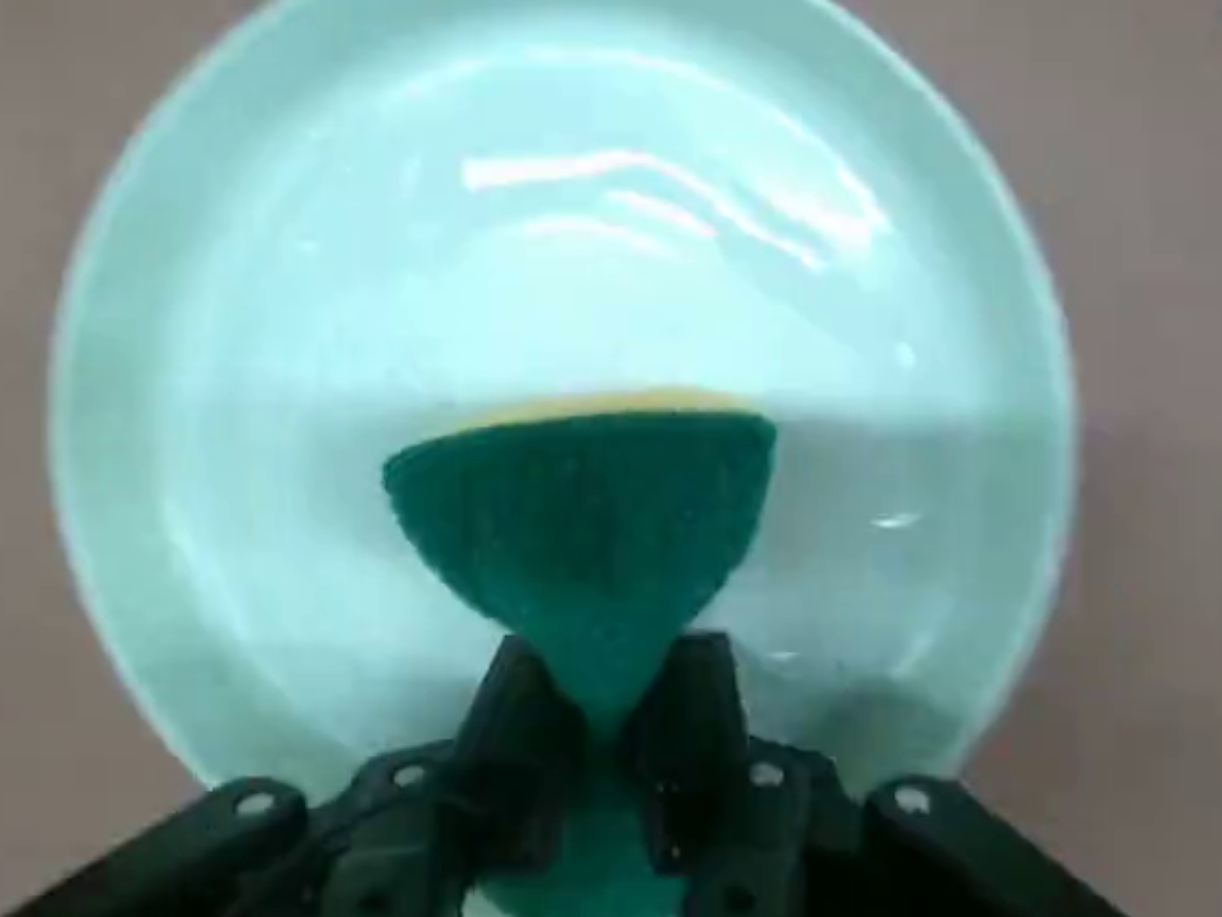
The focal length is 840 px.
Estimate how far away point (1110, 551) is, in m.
0.164
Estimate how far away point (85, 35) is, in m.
0.166
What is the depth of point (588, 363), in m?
0.163
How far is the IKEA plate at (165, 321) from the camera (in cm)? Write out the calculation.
True size ≈ 18.5 cm
Opposite edges: (50, 361), (1066, 353)
Apparent size = √((1066 − 50)² + (361 − 353)²) = 1016 px
Depth = focal length × true size ÷ apparent size = 840 × 18.5 ÷ 1016 = 15.3 cm
